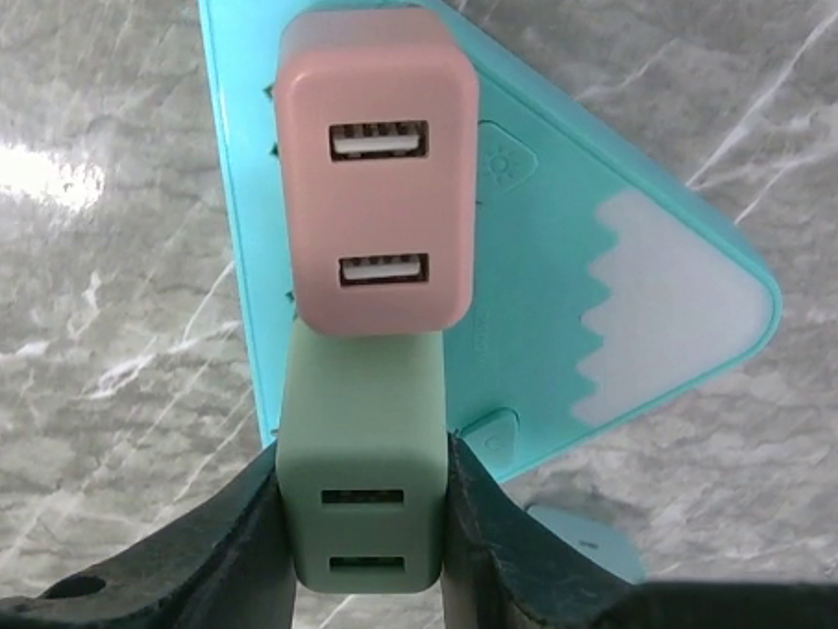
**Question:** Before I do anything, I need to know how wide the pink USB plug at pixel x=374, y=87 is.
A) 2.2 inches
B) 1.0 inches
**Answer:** B

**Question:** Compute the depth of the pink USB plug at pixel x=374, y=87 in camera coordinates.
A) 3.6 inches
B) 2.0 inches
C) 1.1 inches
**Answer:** A

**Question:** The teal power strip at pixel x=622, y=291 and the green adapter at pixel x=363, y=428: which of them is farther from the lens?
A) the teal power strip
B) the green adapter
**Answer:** A

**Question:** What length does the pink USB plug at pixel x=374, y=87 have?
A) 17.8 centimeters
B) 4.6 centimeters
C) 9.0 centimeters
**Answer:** B

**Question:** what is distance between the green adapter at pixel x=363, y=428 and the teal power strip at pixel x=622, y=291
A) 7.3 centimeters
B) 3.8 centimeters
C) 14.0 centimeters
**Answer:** A

